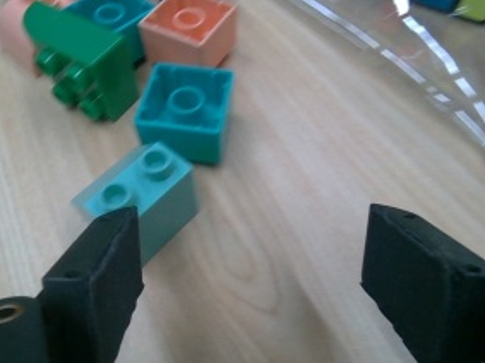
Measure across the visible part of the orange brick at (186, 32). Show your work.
Physical size ≈ 4.2 cm
Edge pixels: (141, 32), (235, 32)
Size in pixels = 235 − 141 = 94 px
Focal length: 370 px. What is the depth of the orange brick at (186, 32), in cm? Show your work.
Depth = focal length × physical size ÷ size in pixels = 370 × 4.2 ÷ 94 = 16.5 cm
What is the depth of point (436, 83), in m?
0.17
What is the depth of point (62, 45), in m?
0.14
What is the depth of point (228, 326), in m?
0.12
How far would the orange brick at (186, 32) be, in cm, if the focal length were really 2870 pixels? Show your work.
Depth = focal length × physical size ÷ size in pixels = 2870 × 4.2 ÷ 94 = 128.2 cm
